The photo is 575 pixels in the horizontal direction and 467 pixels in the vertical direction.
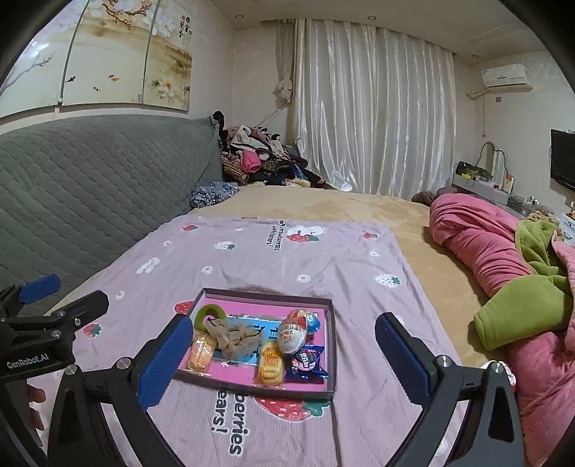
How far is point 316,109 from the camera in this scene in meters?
2.095

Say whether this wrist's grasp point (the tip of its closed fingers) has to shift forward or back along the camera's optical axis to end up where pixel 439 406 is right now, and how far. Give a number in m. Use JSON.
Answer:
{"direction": "back", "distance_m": 0.087}

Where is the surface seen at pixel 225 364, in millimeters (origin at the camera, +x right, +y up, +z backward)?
(-109, -207, -355)

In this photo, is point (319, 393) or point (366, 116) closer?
point (319, 393)

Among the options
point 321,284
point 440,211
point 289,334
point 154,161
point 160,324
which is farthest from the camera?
point 154,161

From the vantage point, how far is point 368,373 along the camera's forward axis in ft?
1.083

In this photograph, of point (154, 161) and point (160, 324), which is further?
point (154, 161)

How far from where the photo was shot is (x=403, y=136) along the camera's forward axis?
2.144m

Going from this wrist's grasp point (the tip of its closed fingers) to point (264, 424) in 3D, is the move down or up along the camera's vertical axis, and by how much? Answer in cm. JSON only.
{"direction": "down", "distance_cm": 22.2}

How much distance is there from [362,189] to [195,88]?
6.892 feet

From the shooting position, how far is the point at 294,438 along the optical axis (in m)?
0.230

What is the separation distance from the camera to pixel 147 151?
862mm

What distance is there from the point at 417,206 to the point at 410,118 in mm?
1605

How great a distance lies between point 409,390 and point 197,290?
544 mm

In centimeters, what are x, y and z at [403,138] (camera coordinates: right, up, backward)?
(142.8, 136.8, -215.5)

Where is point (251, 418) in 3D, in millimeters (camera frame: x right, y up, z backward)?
(-53, -255, -263)

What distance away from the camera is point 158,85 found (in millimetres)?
984

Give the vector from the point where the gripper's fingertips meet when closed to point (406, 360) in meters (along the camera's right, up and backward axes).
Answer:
(0.050, -0.009, 0.055)

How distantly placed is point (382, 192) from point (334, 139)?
862mm

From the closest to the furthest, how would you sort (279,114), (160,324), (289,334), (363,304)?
(289,334), (160,324), (363,304), (279,114)

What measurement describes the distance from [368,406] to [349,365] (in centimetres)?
9.1

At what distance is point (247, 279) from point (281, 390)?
328 millimetres

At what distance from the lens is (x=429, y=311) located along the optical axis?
1.478 ft

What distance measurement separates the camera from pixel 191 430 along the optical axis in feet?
0.745

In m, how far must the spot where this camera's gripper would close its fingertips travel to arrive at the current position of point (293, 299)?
0.367

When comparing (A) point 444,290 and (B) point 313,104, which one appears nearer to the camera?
(A) point 444,290

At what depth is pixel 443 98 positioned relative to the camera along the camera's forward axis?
5.823ft
